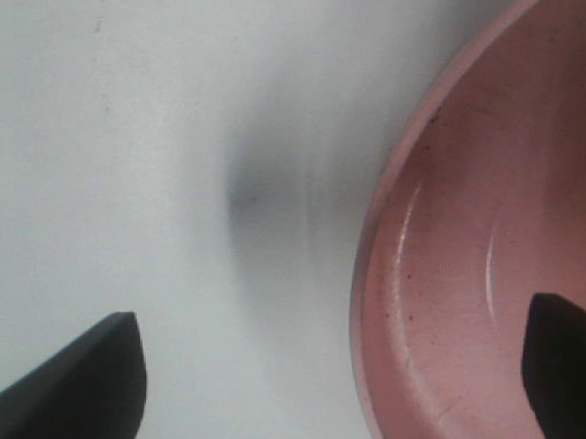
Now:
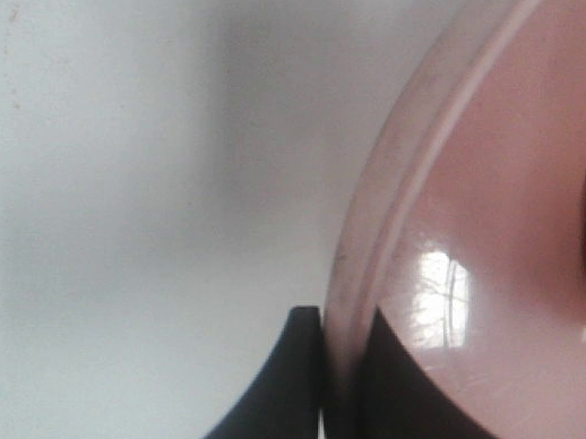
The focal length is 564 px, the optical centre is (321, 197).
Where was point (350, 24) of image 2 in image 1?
[427, 6]
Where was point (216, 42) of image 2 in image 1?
[277, 42]
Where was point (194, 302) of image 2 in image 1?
[270, 299]
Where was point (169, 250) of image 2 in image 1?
[243, 248]
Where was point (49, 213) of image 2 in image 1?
[135, 212]
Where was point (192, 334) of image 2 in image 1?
[271, 329]
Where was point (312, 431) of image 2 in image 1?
on the gripper
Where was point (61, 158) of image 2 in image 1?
[141, 163]
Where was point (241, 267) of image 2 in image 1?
[316, 268]
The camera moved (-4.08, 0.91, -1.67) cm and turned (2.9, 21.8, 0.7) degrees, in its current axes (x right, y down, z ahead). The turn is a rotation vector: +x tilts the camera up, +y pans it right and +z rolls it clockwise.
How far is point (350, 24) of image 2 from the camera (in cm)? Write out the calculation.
In image 1: (427, 6)
Lens distortion: small
With the camera's turn undone = (427, 6) rotated by (-2.9, -21.8, -0.7) degrees = (208, 37)
Parallax in x = 208 - 350 = -142 px
Pixels from centre = 208 - 321 = -113 px
Depth = (focal length * move right - pixels from centre * move ahead) / parallax = (564 * (-4.08) - (-113) * (-1.67)) / (-142) = (-2301.12 - 188.71) / (-142) = -2489.83 / (-142) = 17.5 cm
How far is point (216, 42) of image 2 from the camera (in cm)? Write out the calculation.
In image 1: (277, 42)
Lens distortion: small
With the camera's turn undone = (277, 42) rotated by (-2.9, -21.8, -0.7) degrees = (43, 59)
Parallax in x = 43 - 216 = -173 px
Pixels from centre = 43 - 321 = -278 px
Depth = (focal length * move right - pixels from centre * move ahead) / parallax = (564 * (-4.08) - (-278) * (-1.67)) / (-173) = (-2301.12 - 464.26) / (-173) = -2765.38 / (-173) = 16.0 cm
